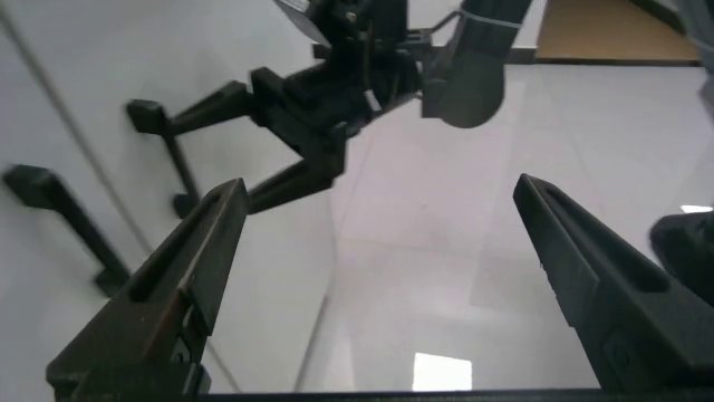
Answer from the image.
When you look at this photo, can you tell me which of the two, the spot at (x=708, y=329) or the spot at (x=437, y=72), is positioned farther away from the camera that took it? Tell me briefly.
The spot at (x=437, y=72).

How far off is the spot at (x=171, y=329) from the spot at (x=573, y=239) in cm? Tell me briefly.
Close to 10 centimeters.

Next, the distance between the spot at (x=341, y=117) and the spot at (x=708, y=329). Give it in cm. Answer in a sentence.
I get 22 centimeters.

